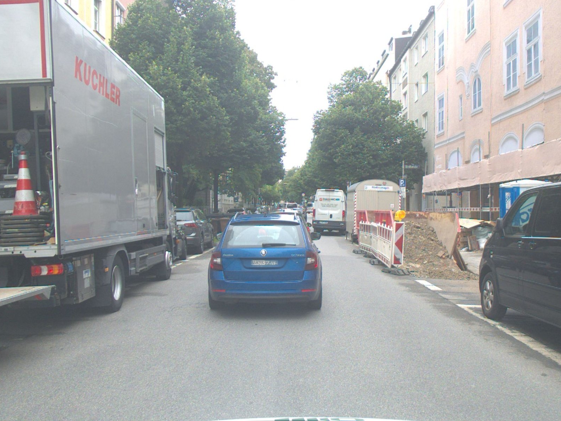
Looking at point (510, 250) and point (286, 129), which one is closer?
point (510, 250)

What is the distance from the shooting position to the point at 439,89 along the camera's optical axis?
3226cm

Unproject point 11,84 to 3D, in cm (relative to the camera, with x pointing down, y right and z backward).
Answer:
(-130, -293, -621)

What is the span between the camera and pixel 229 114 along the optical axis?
81.5 ft

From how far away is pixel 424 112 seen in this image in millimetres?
41650

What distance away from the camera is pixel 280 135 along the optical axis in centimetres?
3714

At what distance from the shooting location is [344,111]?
39162 millimetres

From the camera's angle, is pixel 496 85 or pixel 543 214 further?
pixel 496 85

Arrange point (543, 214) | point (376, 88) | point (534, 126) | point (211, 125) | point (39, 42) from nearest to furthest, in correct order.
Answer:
point (39, 42)
point (543, 214)
point (534, 126)
point (211, 125)
point (376, 88)

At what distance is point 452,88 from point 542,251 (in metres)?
24.5

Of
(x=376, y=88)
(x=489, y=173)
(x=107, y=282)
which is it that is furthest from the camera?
(x=376, y=88)

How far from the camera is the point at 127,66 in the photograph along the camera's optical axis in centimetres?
943

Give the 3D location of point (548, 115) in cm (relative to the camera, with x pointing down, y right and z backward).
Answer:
(-296, 875, -1834)

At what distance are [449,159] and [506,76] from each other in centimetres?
847

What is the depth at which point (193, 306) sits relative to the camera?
9.09 meters

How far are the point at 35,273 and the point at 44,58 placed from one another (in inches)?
91.5

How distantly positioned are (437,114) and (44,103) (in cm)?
2868

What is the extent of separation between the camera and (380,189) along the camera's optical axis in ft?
86.0

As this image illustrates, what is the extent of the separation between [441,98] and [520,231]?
25226 millimetres

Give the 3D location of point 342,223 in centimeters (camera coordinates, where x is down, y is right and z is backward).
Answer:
(73, 367, -3362)

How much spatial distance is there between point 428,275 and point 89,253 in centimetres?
840

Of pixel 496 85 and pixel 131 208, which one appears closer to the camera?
pixel 131 208

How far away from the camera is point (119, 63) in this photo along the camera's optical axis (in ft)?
29.6
